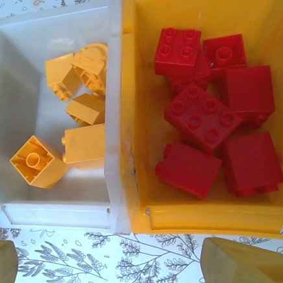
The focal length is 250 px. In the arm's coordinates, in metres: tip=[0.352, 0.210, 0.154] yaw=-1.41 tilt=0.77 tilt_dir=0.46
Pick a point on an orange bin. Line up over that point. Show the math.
Orange bin: at (207, 216)
Going straight down, the gripper lands at: (150, 237)
Offset right in the picture ≈ 0.045 m
Offset up in the picture ≈ 0.015 m
Picture right, in the arm's axes = (cos(yaw), sin(yaw)) = (cos(-1.41), sin(-1.41)) = (0.160, -0.987)
Picture up, in the arm's axes = (-sin(yaw), cos(yaw)) = (0.987, 0.160)
Move = offset right × picture right + offset up × picture up = 0.045 × (0.160, -0.987) + 0.015 × (0.987, 0.160) = (0.022, -0.042) m
Target = tip + move = (0.352, 0.210) + (0.022, -0.042) = (0.374, 0.168) m
Length of the move = √(0.022² + (-0.042)²) = 0.047 m
Already lined up (within 0.02 m)? 0.047 ≥ 0.02, so no
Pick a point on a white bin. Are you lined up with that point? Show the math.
White bin: at (20, 77)
Going straight down, the gripper lands at: (150, 237)
Offset right in the picture ≈ -0.113 m
Offset up in the picture ≈ 0.153 m
Picture right, in the arm's axes = (cos(yaw), sin(yaw)) = (cos(-1.41), sin(-1.41)) = (0.160, -0.987)
Picture up, in the arm's axes = (-sin(yaw), cos(yaw)) = (0.987, 0.160)
Move = offset right × picture right + offset up × picture up = -0.113 × (0.160, -0.987) + 0.153 × (0.987, 0.160) = (0.133, 0.136) m
Target = tip + move = (0.352, 0.210) + (0.133, 0.136) = (0.485, 0.346) m
Length of the move = √(0.133² + 0.136²) = 0.190 m
Lined up (within 0.02 m)? 0.190 ≥ 0.02, so no
